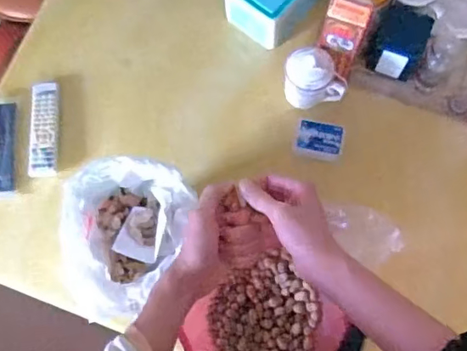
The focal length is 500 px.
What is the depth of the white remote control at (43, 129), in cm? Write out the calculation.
Edges: (46, 81), (42, 177)
Actual size across the view: about 17.8 cm
Size in pixels = sqrt((46 - 42)^2 + (177 - 81)^2) = 96 px
Distance = focal length * actual size / size in pixels = 500 * 17.8 / 96 = 92.7 cm
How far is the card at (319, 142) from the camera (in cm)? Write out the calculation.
Edges: (295, 135), (343, 144)
Actual size across the view: about 8.7 cm
Size in pixels = sqrt((343 - 295)^2 + (144 - 135)^2) = 49 px
Distance = focal length * actual size / size in pixels = 500 * 8.7 / 49 = 88.8 cm
